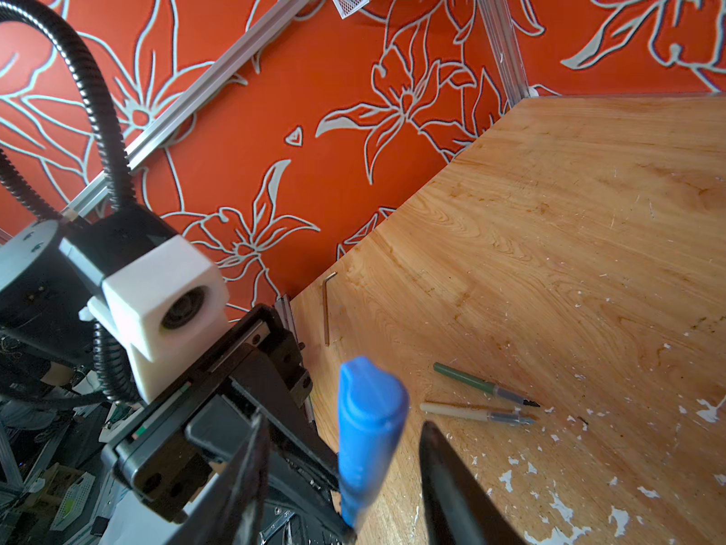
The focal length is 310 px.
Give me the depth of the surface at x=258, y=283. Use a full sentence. In this image, the depth of the surface at x=258, y=283 is roughly 0.737 metres.
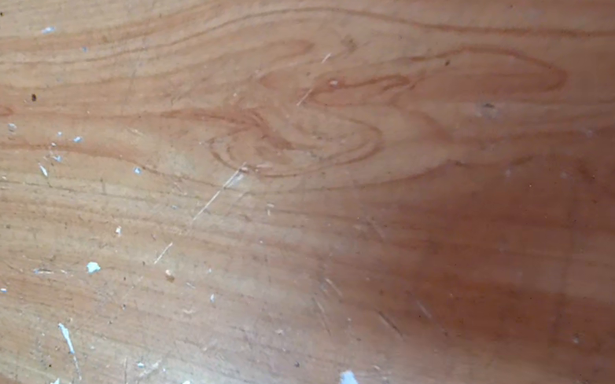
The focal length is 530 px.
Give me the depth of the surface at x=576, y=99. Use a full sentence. In this image, the depth of the surface at x=576, y=99 is roughly 0.129 metres.
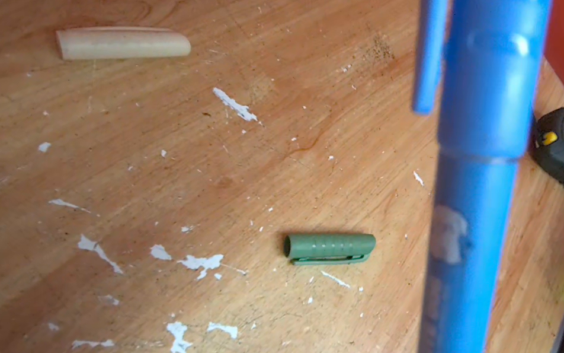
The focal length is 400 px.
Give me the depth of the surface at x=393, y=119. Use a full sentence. In this image, the depth of the surface at x=393, y=119 is roughly 0.306 metres.
